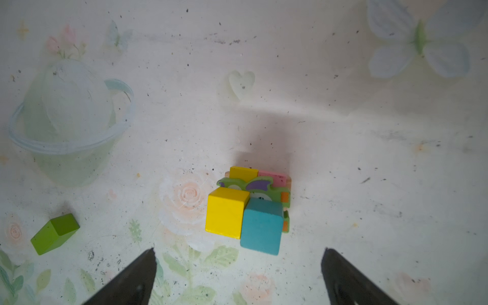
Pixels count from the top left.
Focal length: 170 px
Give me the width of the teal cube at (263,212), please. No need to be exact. About 3 cm.
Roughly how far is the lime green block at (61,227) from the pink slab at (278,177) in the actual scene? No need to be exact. About 35 cm.
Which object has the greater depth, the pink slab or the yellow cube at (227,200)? The pink slab.
